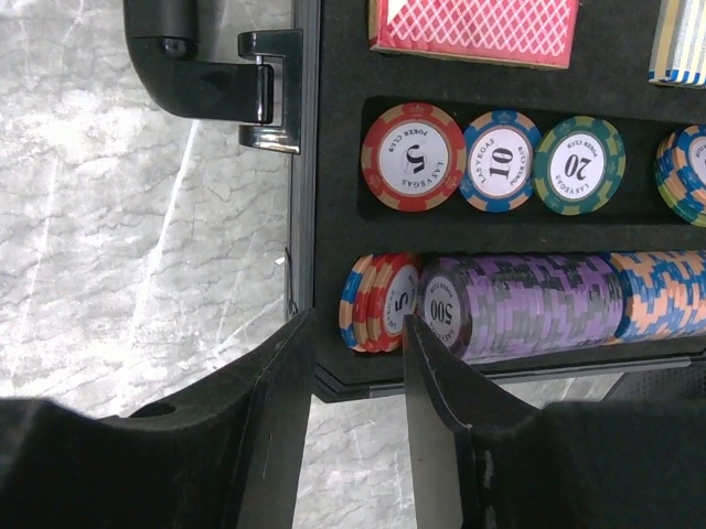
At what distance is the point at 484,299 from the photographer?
15.7 centimetres

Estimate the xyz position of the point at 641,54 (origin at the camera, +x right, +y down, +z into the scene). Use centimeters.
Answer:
(10.3, -7.5, 16.4)

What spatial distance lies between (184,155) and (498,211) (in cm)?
12.6

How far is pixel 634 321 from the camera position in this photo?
17.8cm

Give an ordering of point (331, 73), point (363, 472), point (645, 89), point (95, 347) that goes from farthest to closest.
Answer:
point (363, 472)
point (95, 347)
point (645, 89)
point (331, 73)

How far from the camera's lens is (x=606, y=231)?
0.599 feet

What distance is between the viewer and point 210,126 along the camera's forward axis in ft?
0.62

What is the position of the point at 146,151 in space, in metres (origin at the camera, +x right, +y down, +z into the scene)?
(-0.080, -0.044, 0.188)

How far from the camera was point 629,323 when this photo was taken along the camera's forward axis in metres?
0.18

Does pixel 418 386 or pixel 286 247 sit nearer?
pixel 418 386

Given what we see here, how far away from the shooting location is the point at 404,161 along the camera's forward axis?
174 millimetres

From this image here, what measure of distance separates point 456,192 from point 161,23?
118 millimetres

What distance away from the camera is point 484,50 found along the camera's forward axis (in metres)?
0.14

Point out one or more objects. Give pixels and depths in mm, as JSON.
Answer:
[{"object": "red card deck", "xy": [473, 28], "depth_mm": 141}, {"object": "case handle", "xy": [193, 66], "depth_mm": 156}]

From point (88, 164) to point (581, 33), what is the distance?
0.18 m

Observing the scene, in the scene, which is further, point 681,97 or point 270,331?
point 270,331

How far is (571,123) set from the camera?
183mm
